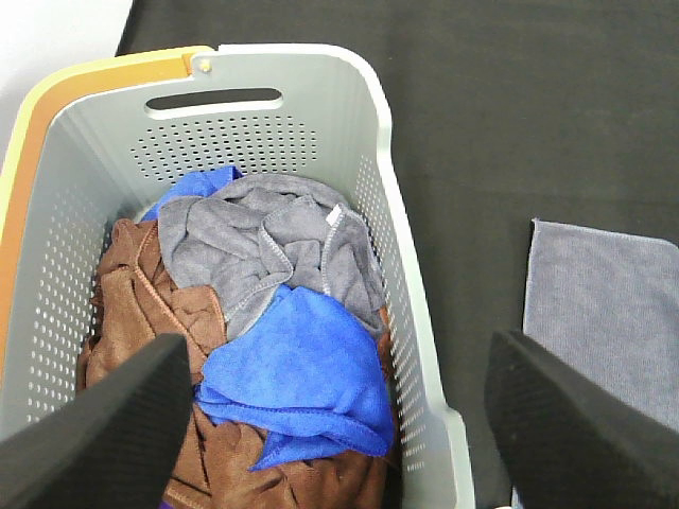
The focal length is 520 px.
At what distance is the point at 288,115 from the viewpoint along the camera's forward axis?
47.3cm

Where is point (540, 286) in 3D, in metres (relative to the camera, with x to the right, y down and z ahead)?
(0.205, 0.056, 0.530)

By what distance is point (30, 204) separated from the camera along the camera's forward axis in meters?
0.368

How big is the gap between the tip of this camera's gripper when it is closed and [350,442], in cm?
30.2

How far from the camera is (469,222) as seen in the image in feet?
1.843

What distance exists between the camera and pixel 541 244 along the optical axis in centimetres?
55.1

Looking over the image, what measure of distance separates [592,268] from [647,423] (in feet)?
1.667

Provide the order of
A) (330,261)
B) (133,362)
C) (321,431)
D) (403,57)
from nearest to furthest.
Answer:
(133,362) < (321,431) < (330,261) < (403,57)

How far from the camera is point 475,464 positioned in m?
0.454

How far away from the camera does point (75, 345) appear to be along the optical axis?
0.414 metres

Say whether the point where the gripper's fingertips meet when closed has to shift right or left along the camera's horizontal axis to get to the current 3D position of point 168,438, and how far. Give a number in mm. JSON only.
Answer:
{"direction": "left", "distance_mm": 34}

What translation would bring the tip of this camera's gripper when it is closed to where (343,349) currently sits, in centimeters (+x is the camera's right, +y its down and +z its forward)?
(0.5, 6.5, 30.7)

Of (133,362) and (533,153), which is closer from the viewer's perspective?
(133,362)

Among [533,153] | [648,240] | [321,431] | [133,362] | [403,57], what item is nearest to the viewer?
[133,362]

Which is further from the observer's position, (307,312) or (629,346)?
(629,346)

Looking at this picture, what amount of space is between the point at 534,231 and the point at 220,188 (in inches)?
12.96

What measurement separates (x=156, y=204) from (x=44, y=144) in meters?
0.145

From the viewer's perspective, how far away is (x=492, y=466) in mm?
454

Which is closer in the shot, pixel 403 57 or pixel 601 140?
pixel 601 140

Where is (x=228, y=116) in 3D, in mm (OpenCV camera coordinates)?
(-97, -102, 467)

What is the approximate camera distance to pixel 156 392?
9.8 centimetres

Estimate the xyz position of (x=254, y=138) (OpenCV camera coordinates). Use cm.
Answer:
(-7.9, -8.8, 49.8)

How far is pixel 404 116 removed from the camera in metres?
0.624

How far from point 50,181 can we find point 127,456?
367 millimetres

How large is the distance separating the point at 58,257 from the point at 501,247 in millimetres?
411

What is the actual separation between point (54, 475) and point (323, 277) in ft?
1.320

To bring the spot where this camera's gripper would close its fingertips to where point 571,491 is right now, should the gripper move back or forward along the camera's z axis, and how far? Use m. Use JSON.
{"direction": "back", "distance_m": 0.037}
